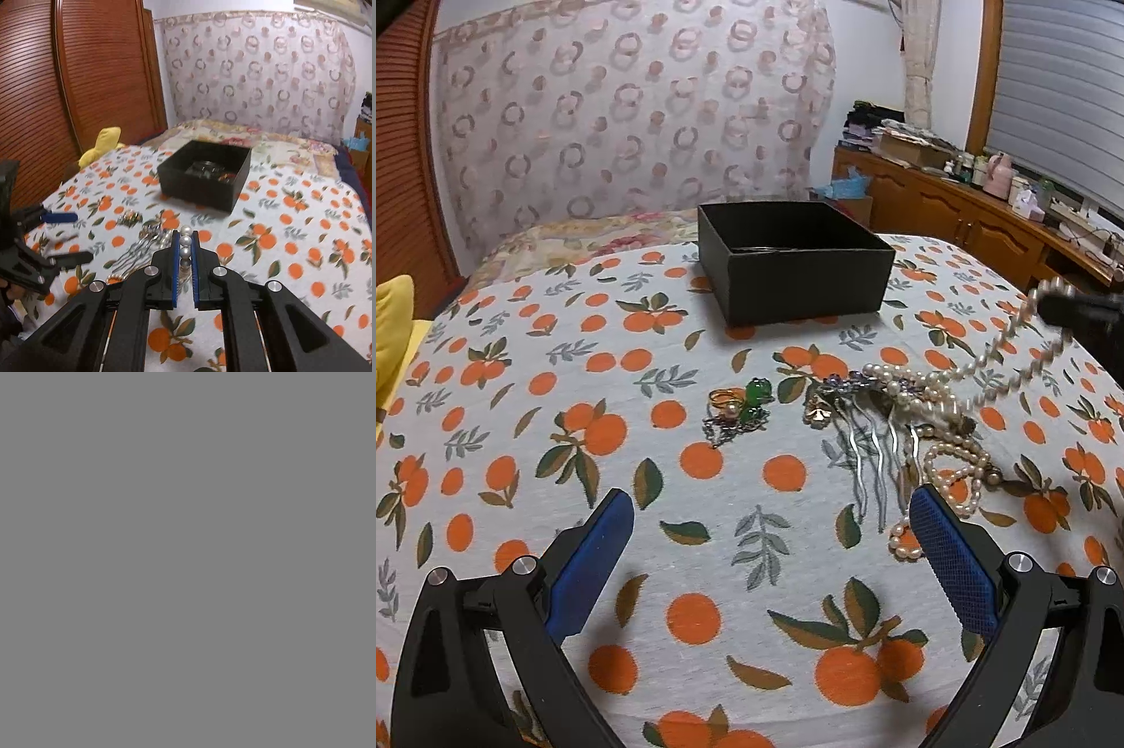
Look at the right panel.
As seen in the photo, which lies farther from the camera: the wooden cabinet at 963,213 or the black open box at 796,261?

The wooden cabinet.

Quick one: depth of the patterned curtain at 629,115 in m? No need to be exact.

1.47m.

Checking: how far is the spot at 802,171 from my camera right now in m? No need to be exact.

1.98m.

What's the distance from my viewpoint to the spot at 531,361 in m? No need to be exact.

0.22m.

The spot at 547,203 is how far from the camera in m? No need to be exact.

1.61m.

